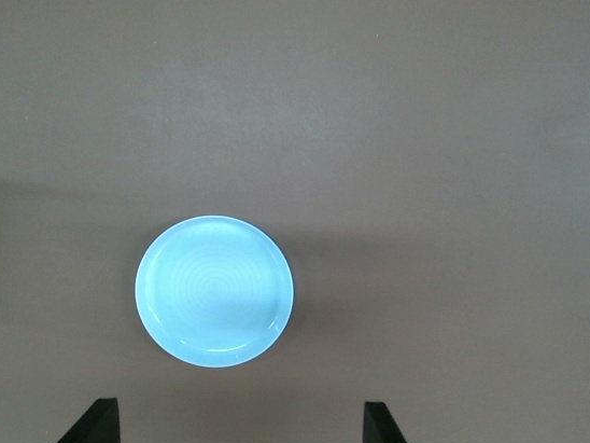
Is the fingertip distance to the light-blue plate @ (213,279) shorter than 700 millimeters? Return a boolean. True
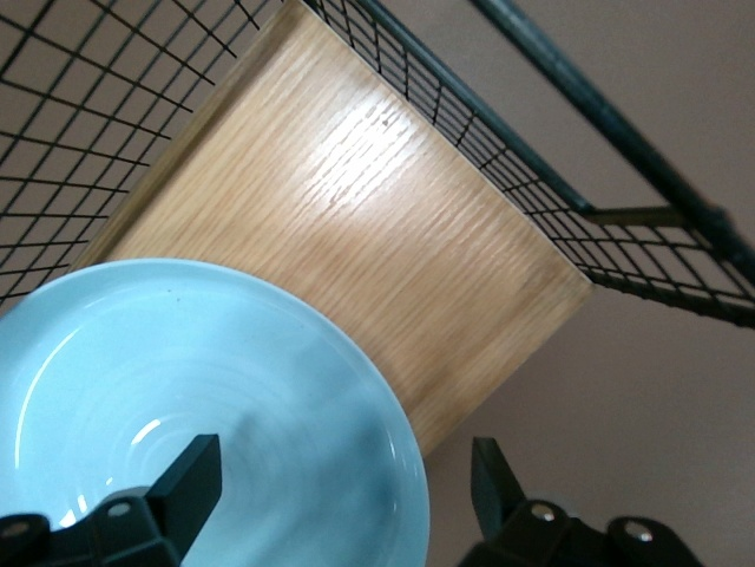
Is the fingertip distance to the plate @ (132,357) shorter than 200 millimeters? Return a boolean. True
